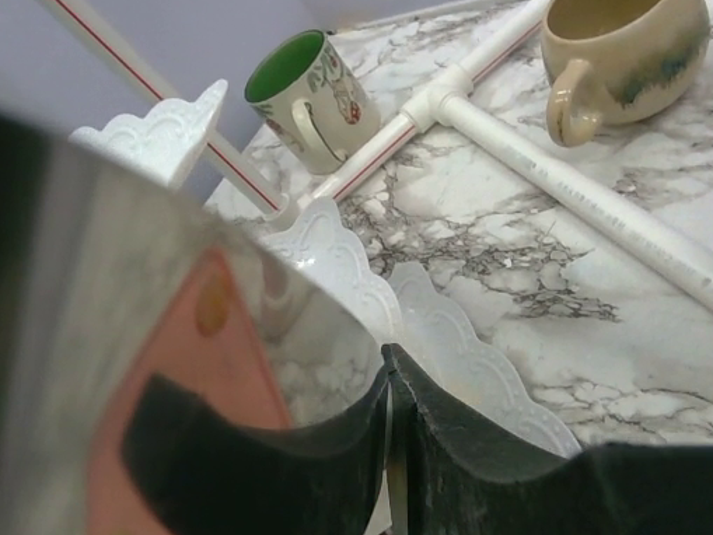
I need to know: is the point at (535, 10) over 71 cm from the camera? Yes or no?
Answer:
No
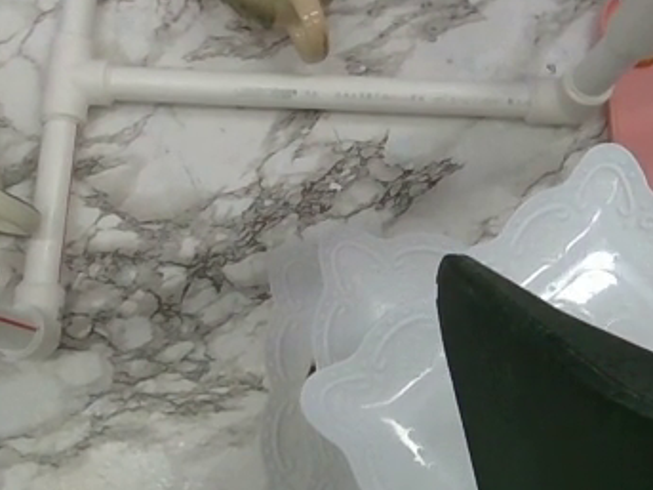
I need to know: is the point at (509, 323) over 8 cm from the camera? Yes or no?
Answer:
Yes
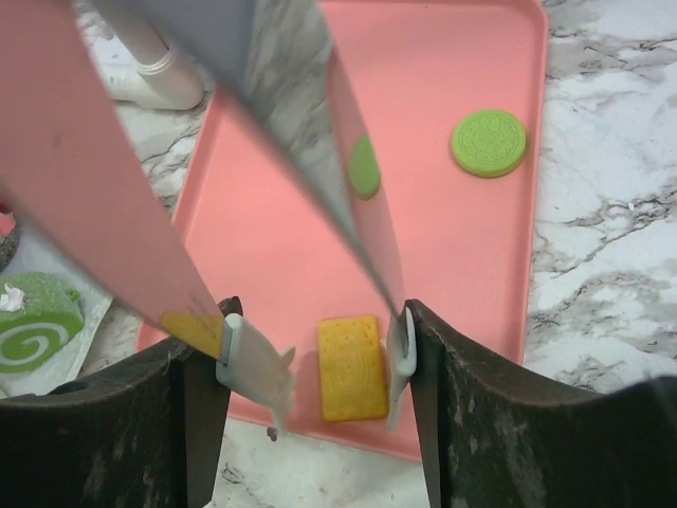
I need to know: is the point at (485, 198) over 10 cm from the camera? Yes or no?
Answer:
Yes
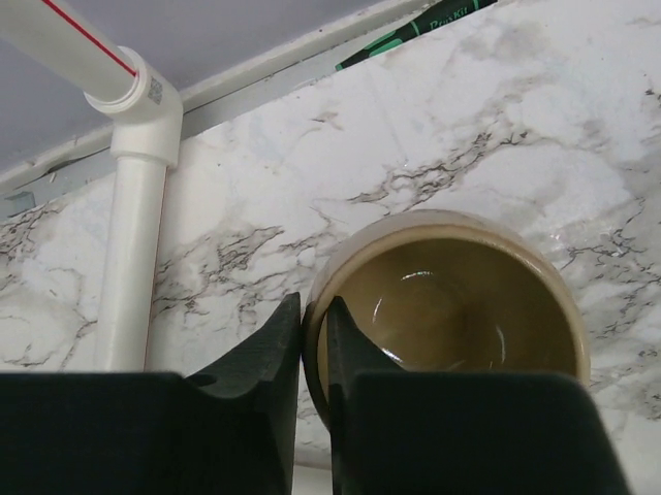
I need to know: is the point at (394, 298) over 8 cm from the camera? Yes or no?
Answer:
Yes
